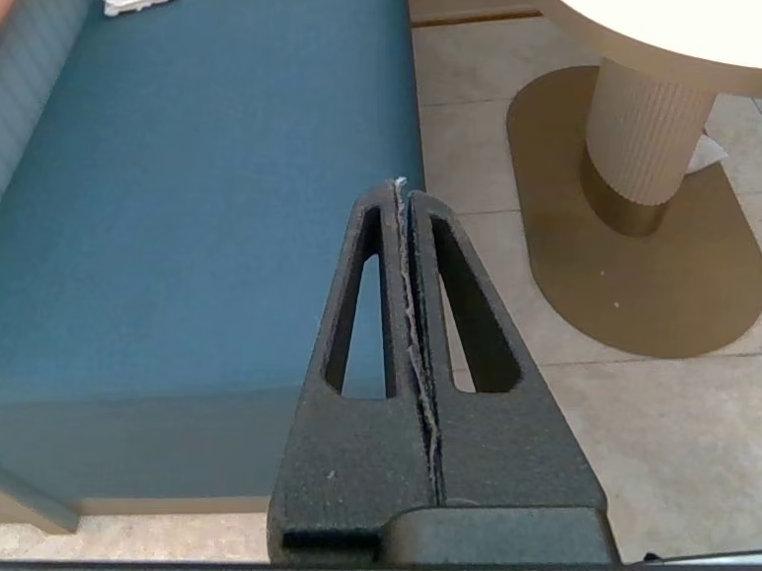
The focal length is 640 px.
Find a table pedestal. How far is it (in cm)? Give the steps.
Position in the image: (647, 258)
Edge pixels: (527, 243), (728, 182)
Apparent size = √((728 − 527)² + (243 − 182)²) = 210 px
Actual size ≈ 37.6 cm
Depth = focal length × actual size ÷ apparent size = 640 × 37.6 ÷ 210 = 114.6 cm
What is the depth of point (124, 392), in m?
0.612
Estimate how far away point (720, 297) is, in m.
1.001
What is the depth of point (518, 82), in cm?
137.5
